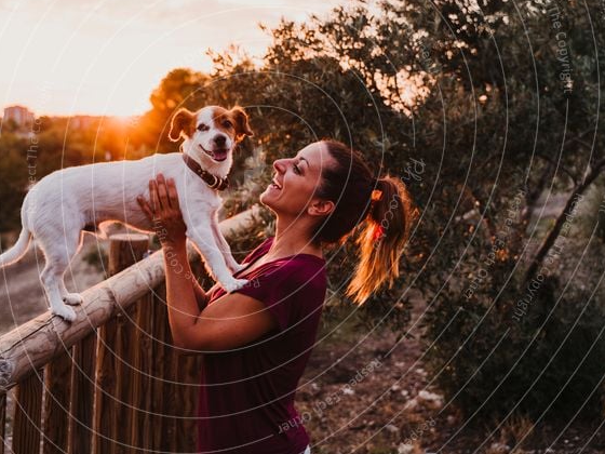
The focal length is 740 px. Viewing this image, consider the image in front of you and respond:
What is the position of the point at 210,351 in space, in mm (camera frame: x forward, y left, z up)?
(2475, 311, -420)

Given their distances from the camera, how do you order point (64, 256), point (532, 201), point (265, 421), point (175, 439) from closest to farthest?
point (64, 256) < point (265, 421) < point (175, 439) < point (532, 201)

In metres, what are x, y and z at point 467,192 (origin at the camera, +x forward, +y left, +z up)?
(4.87, -1.07, 0.22)

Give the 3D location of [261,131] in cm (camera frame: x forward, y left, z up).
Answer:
(379, 21, 49)

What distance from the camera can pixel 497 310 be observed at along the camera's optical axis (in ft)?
17.1

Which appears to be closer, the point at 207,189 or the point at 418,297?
the point at 207,189

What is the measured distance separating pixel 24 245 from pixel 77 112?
70 centimetres

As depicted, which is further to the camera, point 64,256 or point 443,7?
point 443,7

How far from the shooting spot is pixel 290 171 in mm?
2608

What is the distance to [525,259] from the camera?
5479mm

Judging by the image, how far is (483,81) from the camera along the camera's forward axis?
5111mm

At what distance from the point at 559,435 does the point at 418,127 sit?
2.35 m

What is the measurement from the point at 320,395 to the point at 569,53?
3317mm

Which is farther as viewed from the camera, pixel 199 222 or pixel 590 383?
pixel 590 383

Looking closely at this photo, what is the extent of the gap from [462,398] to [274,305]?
346 centimetres

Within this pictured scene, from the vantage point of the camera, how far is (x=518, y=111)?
4982 mm

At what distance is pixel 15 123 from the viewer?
3.37m

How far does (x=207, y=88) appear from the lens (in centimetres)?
342

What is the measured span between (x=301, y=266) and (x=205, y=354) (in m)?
0.54

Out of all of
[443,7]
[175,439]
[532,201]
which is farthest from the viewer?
[532,201]

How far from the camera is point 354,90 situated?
4.04 metres

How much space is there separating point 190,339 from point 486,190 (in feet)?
10.0

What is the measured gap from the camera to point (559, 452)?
491 cm
